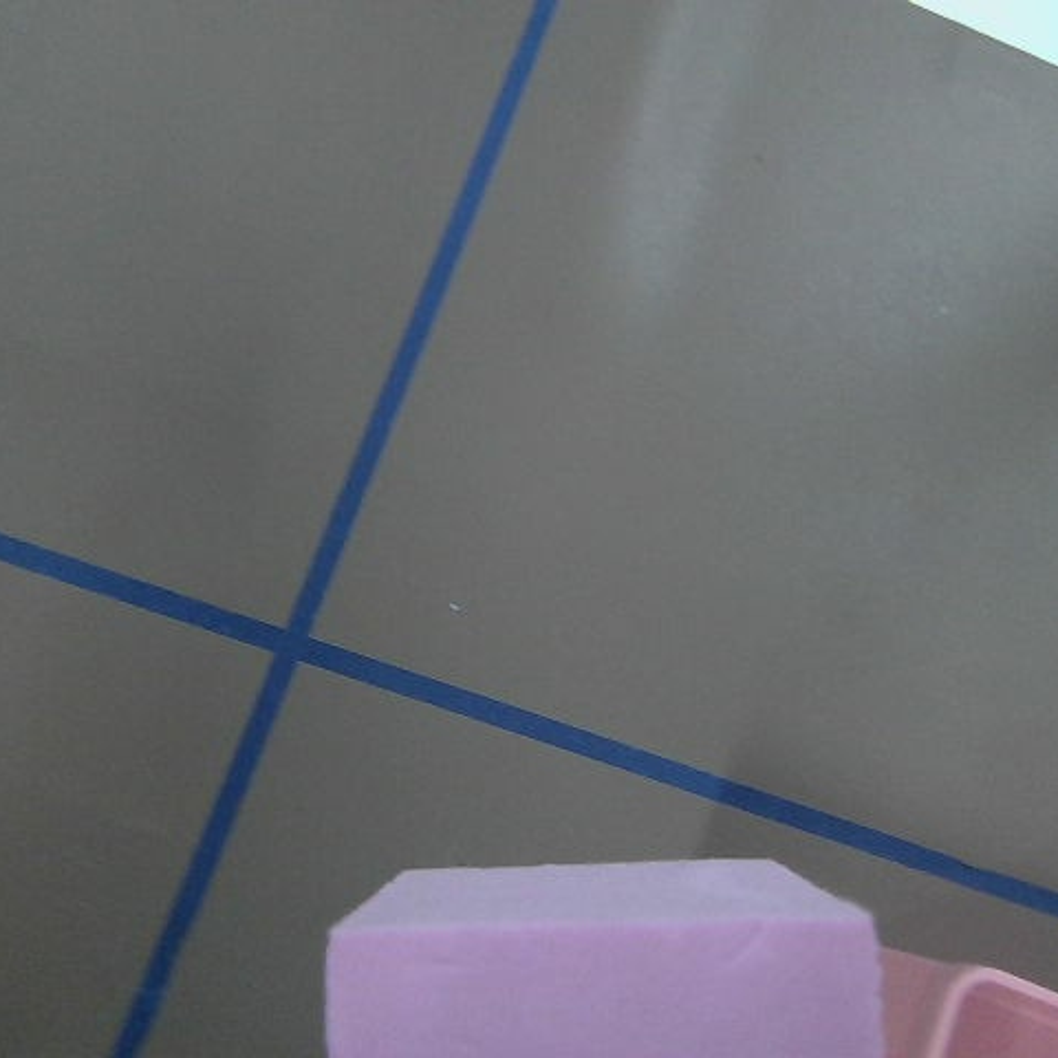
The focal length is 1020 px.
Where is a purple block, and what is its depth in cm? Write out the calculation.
Pixel: (688, 957)
Edges: (327, 958), (878, 958)
Span in pixels = 878 - 327 = 551 px
Actual span ~ 5.4 cm
Depth = focal length * actual span / span in pixels = 1020 * 5.4 / 551 = 10.0 cm
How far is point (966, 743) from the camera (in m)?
0.450
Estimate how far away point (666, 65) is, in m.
0.481
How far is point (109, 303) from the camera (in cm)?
41.8
